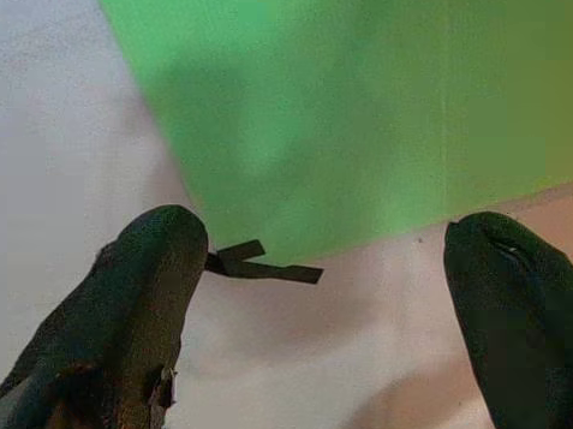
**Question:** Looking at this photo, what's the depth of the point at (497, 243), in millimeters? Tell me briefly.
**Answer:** From the viewpoint of this photo, the point at (497, 243) is 82 millimeters away.

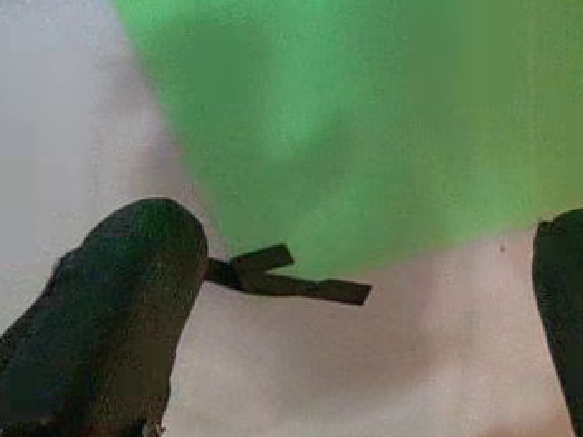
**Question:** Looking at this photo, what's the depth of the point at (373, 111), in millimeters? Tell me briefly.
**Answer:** From the viewpoint of this photo, the point at (373, 111) is 315 millimeters away.

